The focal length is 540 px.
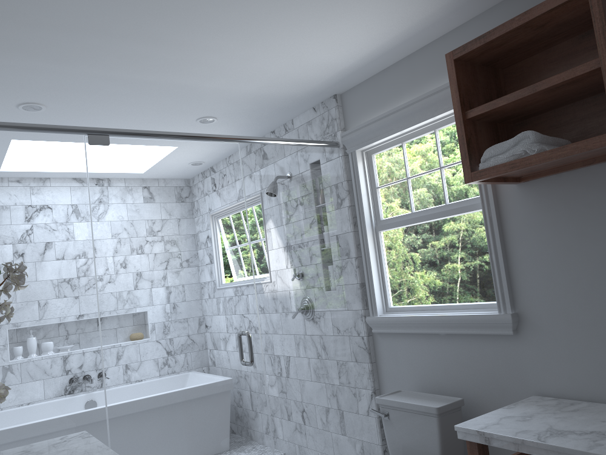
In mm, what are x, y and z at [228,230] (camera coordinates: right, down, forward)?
(-1021, 37, 7327)

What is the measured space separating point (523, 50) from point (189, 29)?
4.72ft

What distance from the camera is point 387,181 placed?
1603cm

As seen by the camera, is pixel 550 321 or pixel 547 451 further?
pixel 550 321

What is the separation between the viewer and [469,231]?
14.5 meters

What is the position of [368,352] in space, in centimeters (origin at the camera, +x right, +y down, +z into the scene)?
(40, 76, 328)

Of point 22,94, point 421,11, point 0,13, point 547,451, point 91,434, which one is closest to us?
point 547,451

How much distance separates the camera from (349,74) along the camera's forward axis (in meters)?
3.14

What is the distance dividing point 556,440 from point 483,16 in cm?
187

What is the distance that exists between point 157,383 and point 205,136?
13.5 feet

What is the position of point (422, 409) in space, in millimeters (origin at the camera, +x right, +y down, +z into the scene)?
(580, 879, 2607)

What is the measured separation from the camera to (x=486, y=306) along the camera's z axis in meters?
2.65

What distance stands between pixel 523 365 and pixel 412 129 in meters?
1.34

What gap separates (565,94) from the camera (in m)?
2.06

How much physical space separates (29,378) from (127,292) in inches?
55.4

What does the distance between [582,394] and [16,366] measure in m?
5.57

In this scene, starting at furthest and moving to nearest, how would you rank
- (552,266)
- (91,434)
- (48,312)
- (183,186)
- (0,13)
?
(183,186), (48,312), (91,434), (552,266), (0,13)

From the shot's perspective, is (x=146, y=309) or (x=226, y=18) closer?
(x=226, y=18)

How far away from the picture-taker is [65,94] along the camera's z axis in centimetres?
292

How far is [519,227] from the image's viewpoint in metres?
2.44

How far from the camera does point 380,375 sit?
3.26m

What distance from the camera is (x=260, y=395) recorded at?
593cm

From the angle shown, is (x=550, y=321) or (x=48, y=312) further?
(x=48, y=312)
